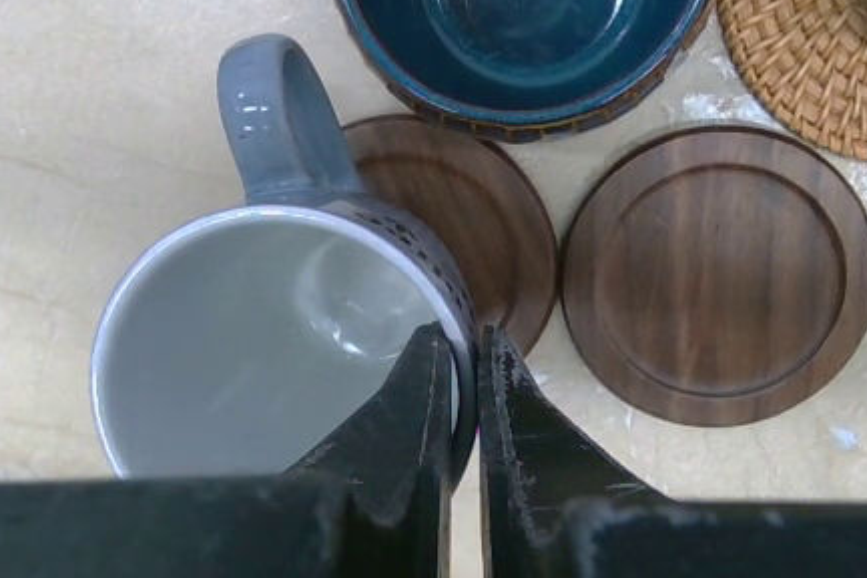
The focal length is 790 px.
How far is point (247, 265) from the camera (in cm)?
15.9
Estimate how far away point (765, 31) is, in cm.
21.0
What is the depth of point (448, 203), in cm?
22.9
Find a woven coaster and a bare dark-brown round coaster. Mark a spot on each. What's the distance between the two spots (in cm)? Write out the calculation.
Woven coaster: at (845, 95), depth ≈ 21.1 cm
Bare dark-brown round coaster: at (721, 285), depth ≈ 22.7 cm
Gap across the image ≈ 6.0 cm
Depth gap = 22.7 - 21.1 = 1.6 cm
Total distance = √(gap across the image² + depth gap²) = √(6.0² + 1.6²) = 6.2 cm
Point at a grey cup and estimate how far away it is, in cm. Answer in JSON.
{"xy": [269, 316], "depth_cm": 17.1}
